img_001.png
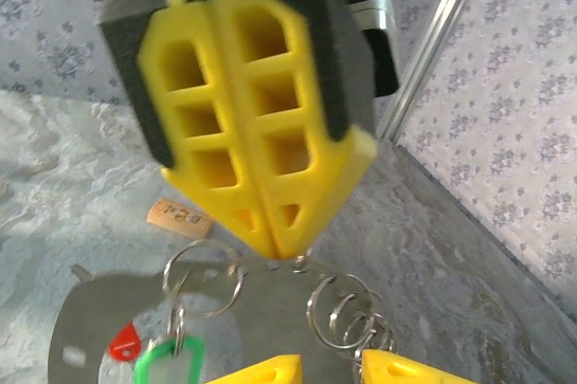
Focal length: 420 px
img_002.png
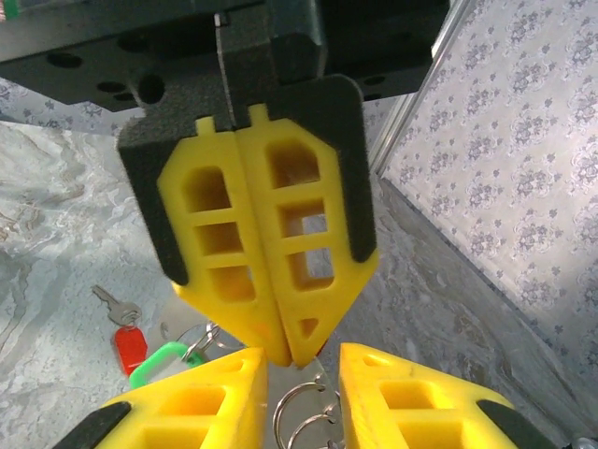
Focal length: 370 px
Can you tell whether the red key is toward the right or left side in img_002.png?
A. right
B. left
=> B. left
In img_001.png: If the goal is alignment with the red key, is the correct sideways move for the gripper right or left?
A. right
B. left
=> B. left
